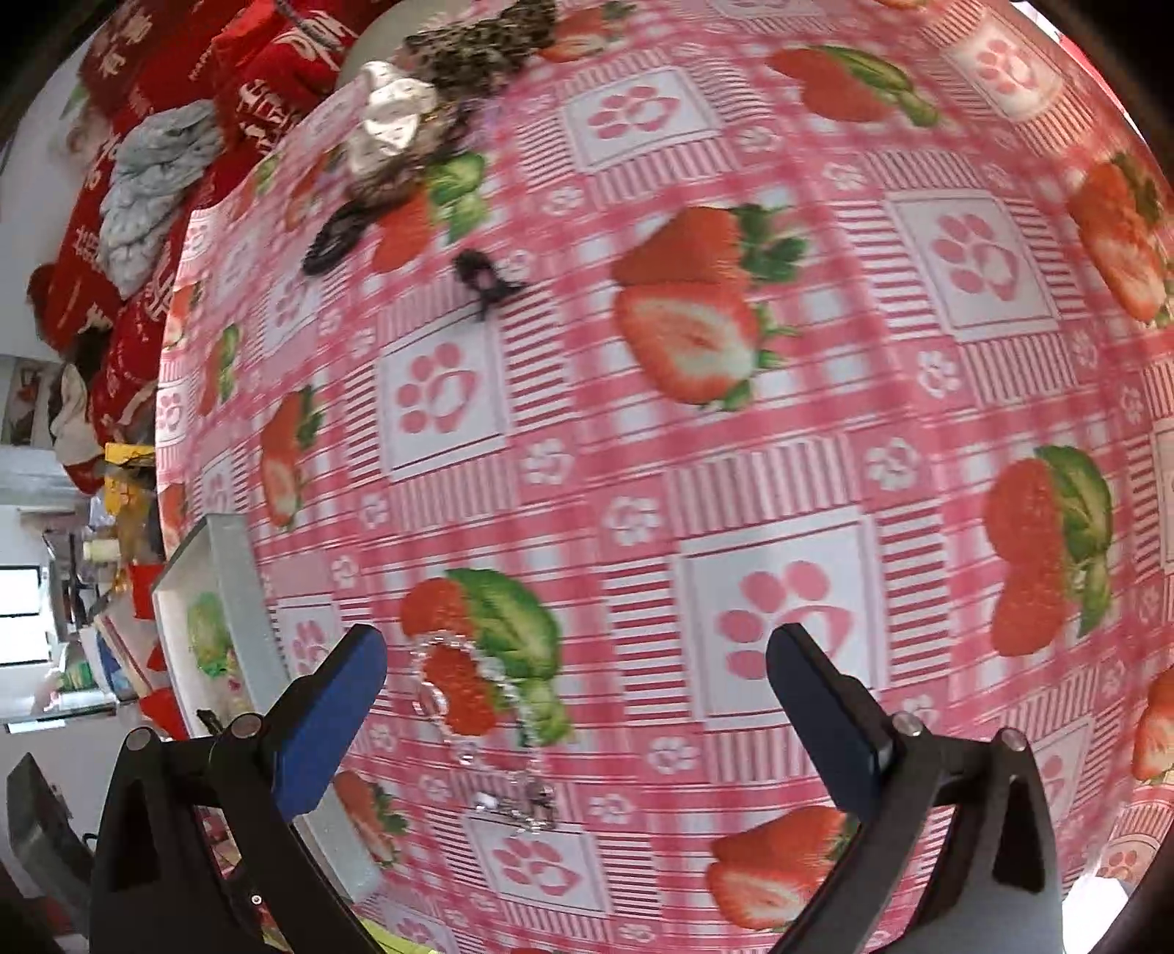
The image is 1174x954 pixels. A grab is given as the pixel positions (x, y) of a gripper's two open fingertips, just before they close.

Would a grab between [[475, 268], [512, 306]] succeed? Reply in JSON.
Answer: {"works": true}

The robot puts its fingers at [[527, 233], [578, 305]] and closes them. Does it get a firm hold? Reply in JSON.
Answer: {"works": false, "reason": "misses"}

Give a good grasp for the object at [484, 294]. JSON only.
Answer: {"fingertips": [[453, 321], [534, 252]]}

